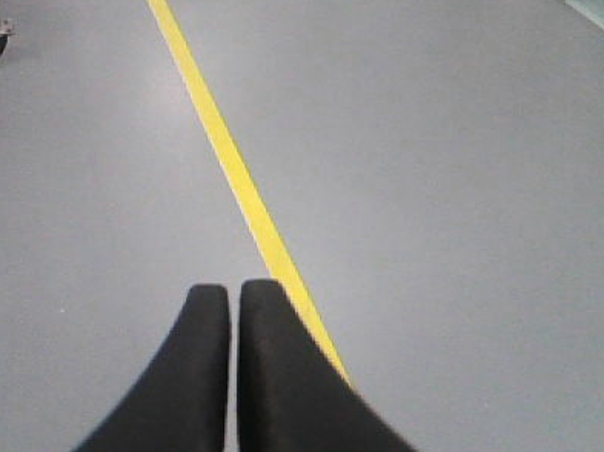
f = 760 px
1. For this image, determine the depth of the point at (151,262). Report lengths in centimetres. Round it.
~145 cm.
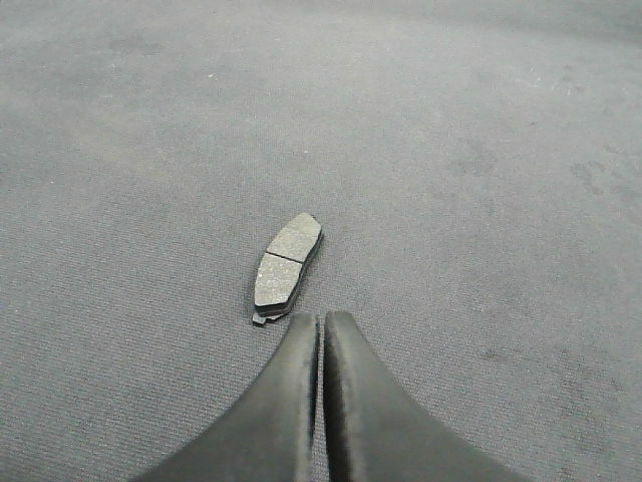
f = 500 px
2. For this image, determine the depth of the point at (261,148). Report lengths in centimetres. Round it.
~51 cm.
